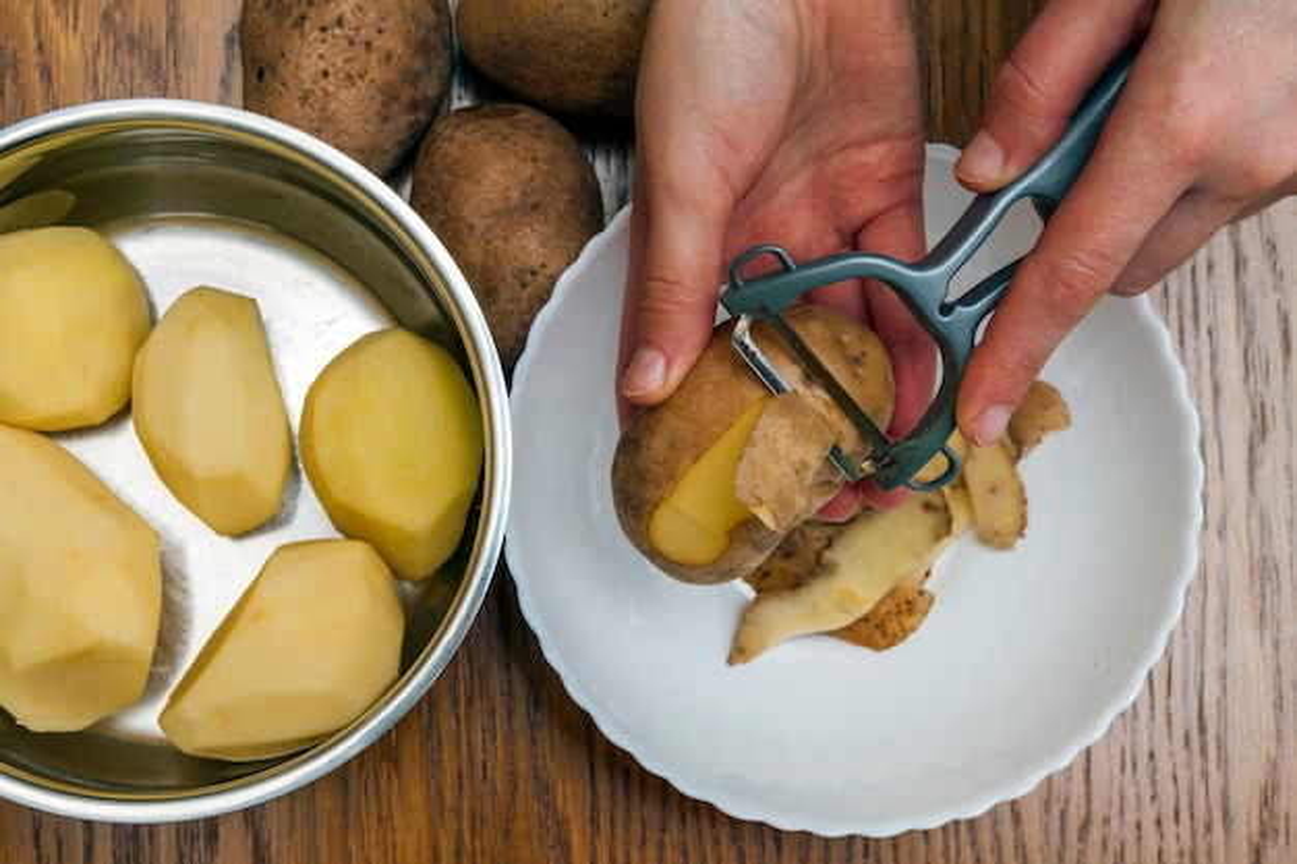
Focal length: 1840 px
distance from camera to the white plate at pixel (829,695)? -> It's about 21.9 inches away.
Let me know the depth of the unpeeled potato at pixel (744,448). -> The depth is 17.7 inches.
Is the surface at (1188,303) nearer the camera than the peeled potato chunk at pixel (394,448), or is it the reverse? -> The peeled potato chunk at pixel (394,448) is the nearer one.
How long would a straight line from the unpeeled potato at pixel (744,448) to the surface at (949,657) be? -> About 5.8 inches, straight-line.
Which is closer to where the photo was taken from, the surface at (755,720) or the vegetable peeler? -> Going with the vegetable peeler.
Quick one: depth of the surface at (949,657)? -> Roughly 22.2 inches.
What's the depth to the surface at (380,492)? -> The surface at (380,492) sits about 18.6 inches away.
